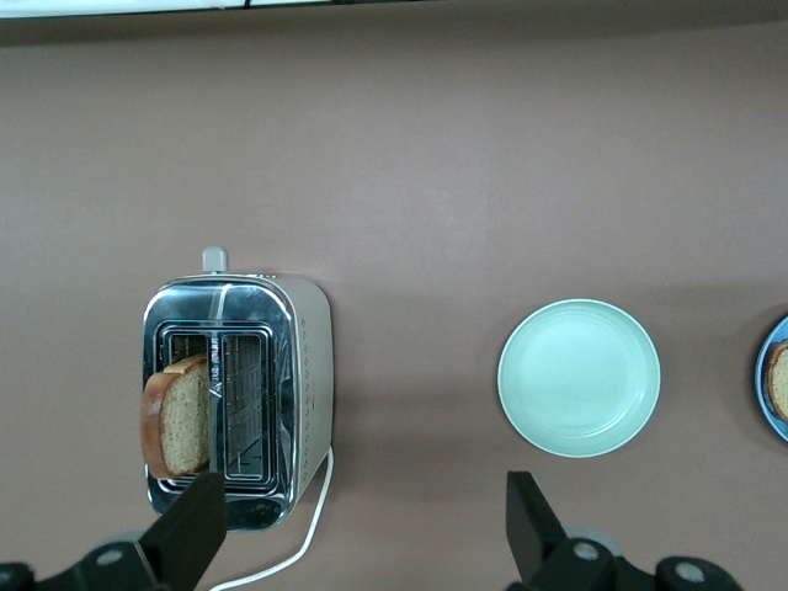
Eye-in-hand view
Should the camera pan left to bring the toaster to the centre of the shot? yes
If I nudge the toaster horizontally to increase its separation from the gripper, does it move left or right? left
